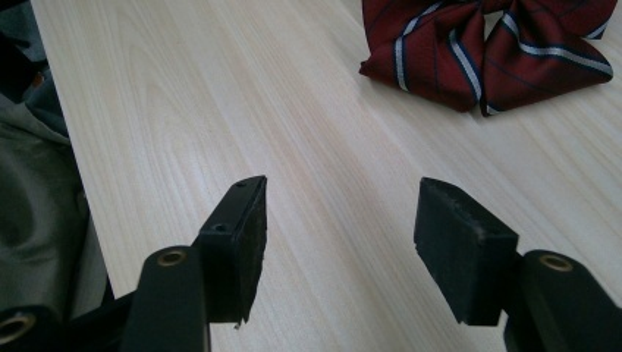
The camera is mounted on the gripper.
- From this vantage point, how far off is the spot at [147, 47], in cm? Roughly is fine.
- 24cm.
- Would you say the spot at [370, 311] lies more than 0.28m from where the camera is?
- No.
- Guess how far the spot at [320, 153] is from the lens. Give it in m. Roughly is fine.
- 0.19m.
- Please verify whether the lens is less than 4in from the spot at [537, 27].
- No.
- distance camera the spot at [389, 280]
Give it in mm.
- 163mm.
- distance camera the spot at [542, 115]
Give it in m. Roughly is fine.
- 0.17m.
